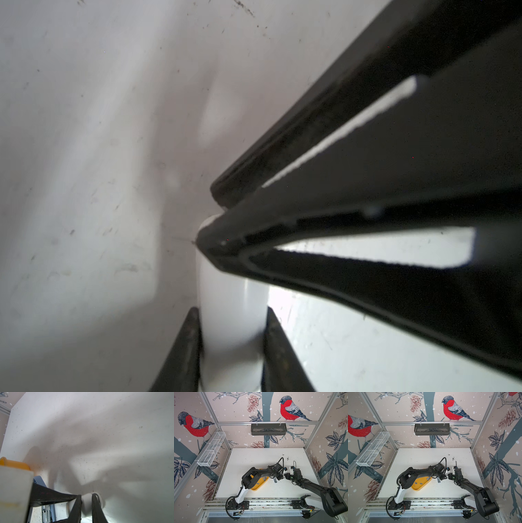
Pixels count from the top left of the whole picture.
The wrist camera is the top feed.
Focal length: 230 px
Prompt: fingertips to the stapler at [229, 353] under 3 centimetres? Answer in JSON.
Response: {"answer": true}

